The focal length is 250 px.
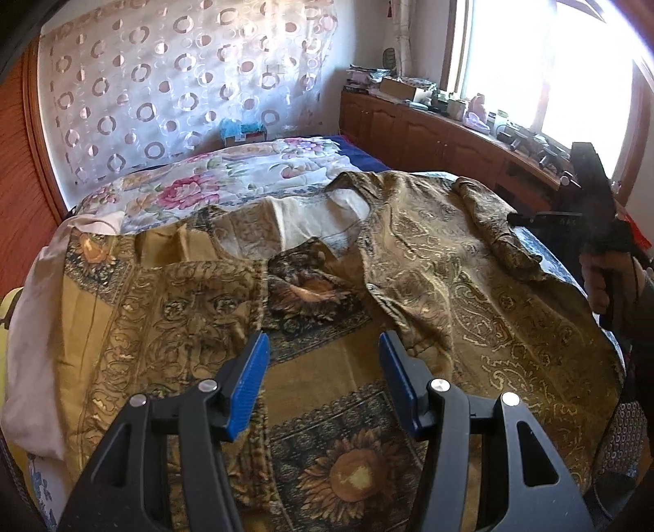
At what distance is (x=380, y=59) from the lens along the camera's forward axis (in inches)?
63.91

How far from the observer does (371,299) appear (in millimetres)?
174

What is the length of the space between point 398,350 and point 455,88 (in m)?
2.072

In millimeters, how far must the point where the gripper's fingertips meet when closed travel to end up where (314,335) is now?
34

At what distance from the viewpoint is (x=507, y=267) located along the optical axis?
217 mm

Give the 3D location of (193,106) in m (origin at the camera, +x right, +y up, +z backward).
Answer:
(-0.929, 1.173, -1.315)

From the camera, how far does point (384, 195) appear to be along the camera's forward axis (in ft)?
0.966

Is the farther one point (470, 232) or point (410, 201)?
point (410, 201)

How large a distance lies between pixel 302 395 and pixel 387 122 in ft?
5.984

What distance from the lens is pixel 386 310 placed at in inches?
6.34

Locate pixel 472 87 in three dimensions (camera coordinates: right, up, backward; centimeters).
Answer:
(107.1, 133.4, -120.1)

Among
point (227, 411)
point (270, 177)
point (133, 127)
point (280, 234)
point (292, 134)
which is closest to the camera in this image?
point (227, 411)

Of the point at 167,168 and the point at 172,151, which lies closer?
the point at 167,168

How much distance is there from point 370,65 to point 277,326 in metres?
2.421

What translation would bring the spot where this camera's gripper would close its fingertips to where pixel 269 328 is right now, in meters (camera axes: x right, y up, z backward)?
(-0.037, -0.003, -0.033)

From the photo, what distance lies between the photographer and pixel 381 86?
142.5cm

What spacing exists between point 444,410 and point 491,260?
225 millimetres

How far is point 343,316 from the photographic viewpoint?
0.563 ft

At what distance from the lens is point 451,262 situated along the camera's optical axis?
211 millimetres

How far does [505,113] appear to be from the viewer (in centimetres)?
97.4

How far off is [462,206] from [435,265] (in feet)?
0.544

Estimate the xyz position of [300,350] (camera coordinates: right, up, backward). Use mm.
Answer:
(-15, -50, -155)

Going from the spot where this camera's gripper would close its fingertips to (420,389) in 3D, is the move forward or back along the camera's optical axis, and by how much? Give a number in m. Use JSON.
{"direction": "back", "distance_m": 0.059}

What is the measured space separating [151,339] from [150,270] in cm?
7.2

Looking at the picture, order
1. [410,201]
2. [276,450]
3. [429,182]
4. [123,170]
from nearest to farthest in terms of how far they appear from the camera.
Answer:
[276,450], [410,201], [429,182], [123,170]

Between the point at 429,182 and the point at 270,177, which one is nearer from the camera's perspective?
the point at 429,182

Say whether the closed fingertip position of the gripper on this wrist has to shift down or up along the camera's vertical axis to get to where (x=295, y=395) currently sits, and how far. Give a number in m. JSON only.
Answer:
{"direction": "down", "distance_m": 0.038}
